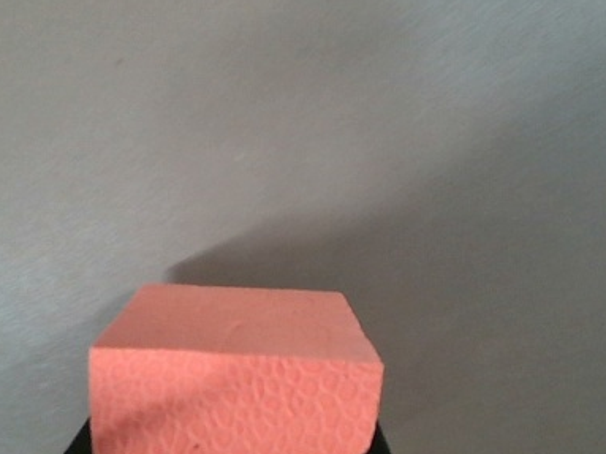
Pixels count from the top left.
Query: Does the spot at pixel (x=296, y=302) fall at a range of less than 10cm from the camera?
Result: No.
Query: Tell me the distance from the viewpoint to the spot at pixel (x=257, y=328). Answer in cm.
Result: 14.2
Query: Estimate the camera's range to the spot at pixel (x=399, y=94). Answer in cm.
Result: 19.7
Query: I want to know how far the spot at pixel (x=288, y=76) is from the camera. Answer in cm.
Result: 19.4
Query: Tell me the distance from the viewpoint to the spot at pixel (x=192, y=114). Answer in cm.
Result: 19.3
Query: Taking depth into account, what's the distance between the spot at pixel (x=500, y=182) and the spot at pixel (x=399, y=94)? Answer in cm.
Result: 4.4
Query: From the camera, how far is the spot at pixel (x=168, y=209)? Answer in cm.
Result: 19.5
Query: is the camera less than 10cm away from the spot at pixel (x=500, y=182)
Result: No.
